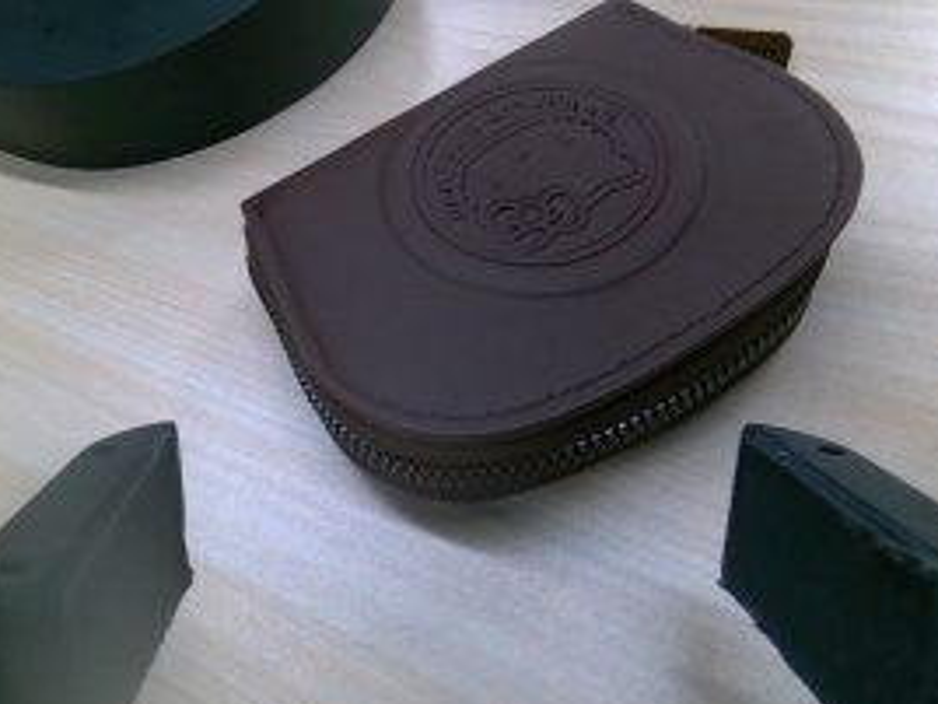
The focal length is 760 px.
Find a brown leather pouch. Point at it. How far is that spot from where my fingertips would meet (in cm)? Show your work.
Where the fingertips would meet: pixel (447, 464), depth ≈ 11.2 cm
Brown leather pouch: pixel (533, 267), depth ≈ 13.3 cm
Forward = object depth - fingertip depth = 13.3 - 11.2 = 2.1 cm
Right of the fingertips ≈ 1.7 cm
Down from the fingertips ≈ -3.3 cm
Total distance = √(forward² + right² + down²) = √(2.1² + 1.7² + (-3.3)²) = 4.3 cm
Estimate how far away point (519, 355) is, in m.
0.125
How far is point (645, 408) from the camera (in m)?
0.125
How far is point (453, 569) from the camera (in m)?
0.139
